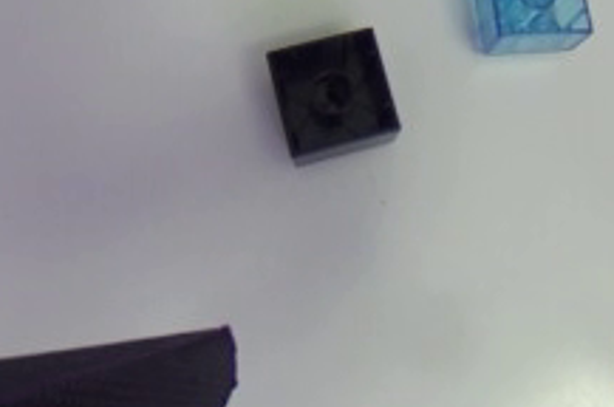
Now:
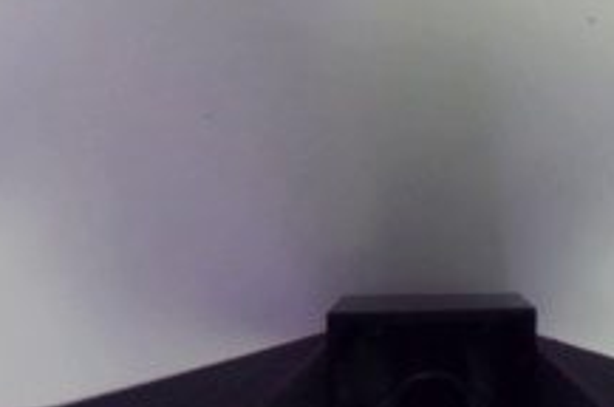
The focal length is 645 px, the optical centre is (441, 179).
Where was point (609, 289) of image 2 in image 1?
[411, 58]
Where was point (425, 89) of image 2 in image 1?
out of view
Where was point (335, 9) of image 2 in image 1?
out of view
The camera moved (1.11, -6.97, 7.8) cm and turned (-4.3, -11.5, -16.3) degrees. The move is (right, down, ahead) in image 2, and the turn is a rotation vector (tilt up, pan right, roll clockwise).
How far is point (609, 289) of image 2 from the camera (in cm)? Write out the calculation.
Match in image 1: (411, 58)
Lens distortion: small
Without the rotation = (411, 58) rotated by (4.3, 11.5, 16.3) degrees = (584, 20)
Disparity in y = 20 − 289 = -269 px
Pixels from centre = 20 − 179 = -159 px
Depth = (focal length × move down − pixels from centre × move ahead) ÷ disparity = (645 × (-6.97) − (-159) × 7.8) ÷ (-269) = (-4495.65 − (-1240.2)) ÷ (-269) = -3255.45 ÷ (-269) = 12.1 cm
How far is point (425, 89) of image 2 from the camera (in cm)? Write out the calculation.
Match in image 1: out of view, so can't triangulate
Depth ≈ 12.4 cm
